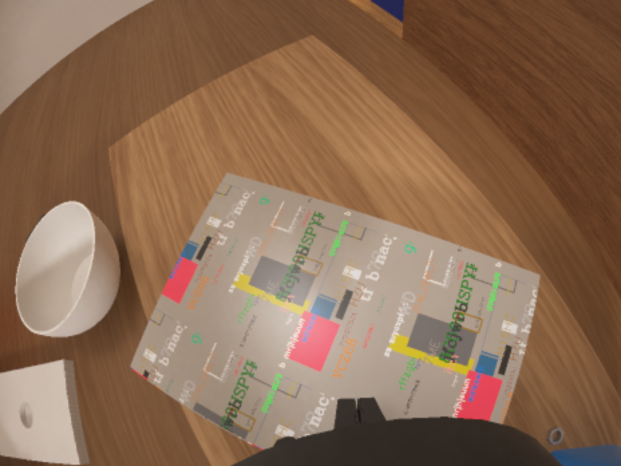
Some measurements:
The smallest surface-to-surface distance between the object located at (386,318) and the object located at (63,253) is 1.6 in.
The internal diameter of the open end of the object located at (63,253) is 3.5 in.
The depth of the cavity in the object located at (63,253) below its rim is 1.8 in.
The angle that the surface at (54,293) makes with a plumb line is 31°.
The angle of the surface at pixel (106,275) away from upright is 11°.
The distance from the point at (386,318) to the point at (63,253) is 9.6 in.
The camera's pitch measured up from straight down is 26°.
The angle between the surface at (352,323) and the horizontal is 0°.
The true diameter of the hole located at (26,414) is 0.9 in.
